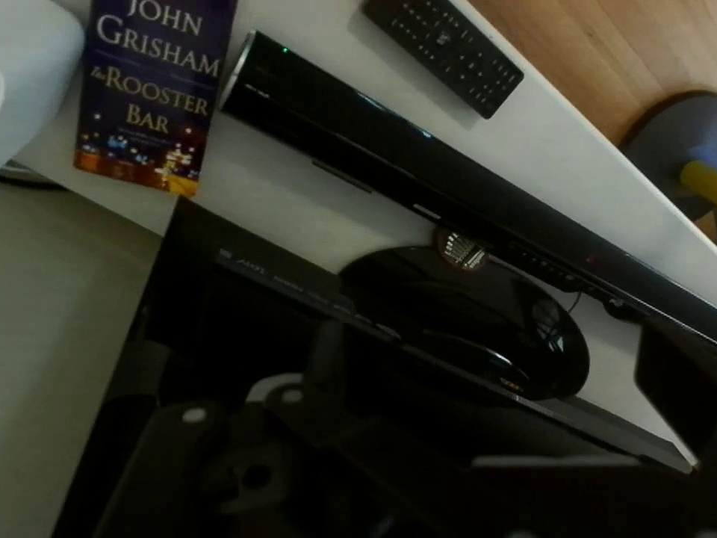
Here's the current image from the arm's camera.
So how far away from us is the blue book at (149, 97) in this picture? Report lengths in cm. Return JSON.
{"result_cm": 49.7}
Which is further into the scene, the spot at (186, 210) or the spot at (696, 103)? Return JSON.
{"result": "spot at (696, 103)"}
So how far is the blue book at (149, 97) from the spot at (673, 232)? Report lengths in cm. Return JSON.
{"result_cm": 60.2}
